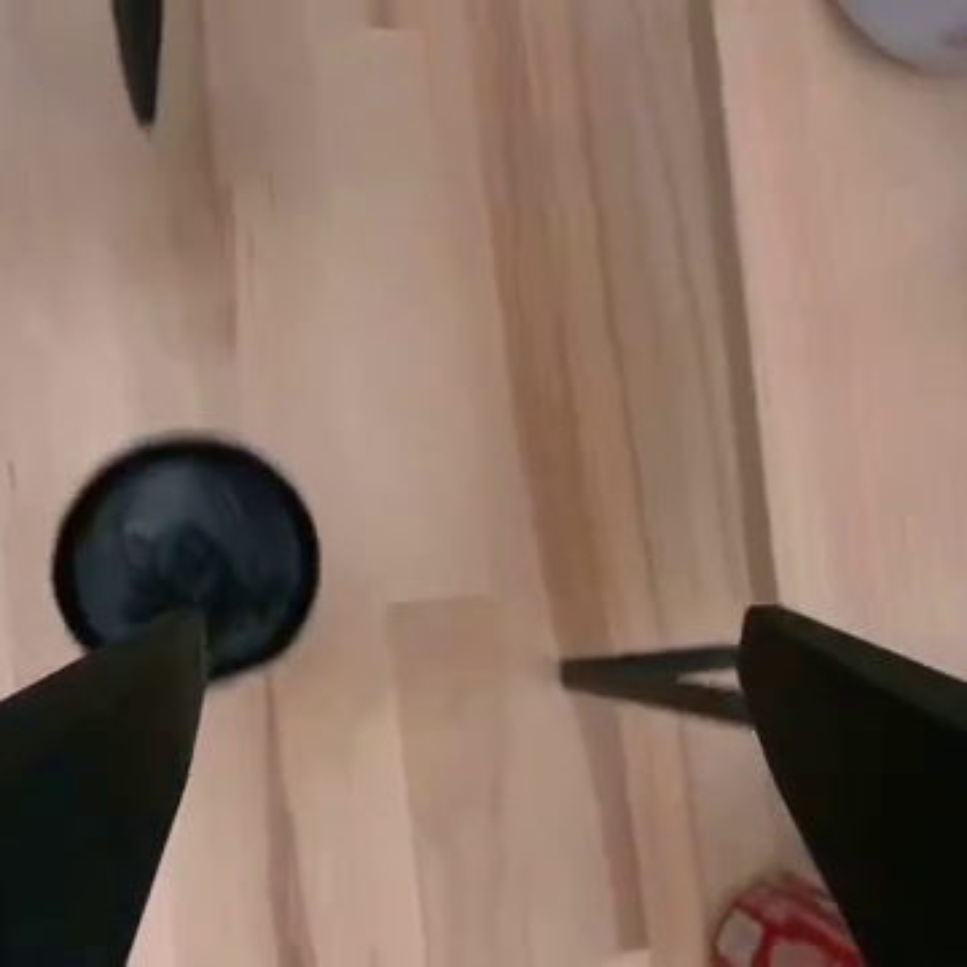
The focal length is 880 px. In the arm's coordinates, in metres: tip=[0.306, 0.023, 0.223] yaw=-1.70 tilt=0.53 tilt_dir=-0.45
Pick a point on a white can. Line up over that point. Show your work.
White can: pixel (941, 44)
Where the gripper would land: (322, 619)
Gap right in the image ≈ 0.146 m
Gap up in the image ≈ 0.151 m
Image right, in the arm's axes = (cos(yaw), sin(yaw)) = (cos(-1.70), sin(-1.70)) = (-0.129, -0.992)
Image up, in the arm's axes = (-sin(yaw), cos(yaw)) = (0.992, -0.129)
Move = gap right × image right + gap up × image up = 0.146 × (-0.129, -0.992) + 0.151 × (0.992, -0.129) = (0.131, -0.164) m
Goal = tip + move = (0.306, 0.023) + (0.131, -0.164) = (0.437, -0.141) m
Length of the move = √(0.131² + (-0.164)²) = 0.210 m
Lined up before the move (within 0.02 m)? 0.210 ≥ 0.02, so no
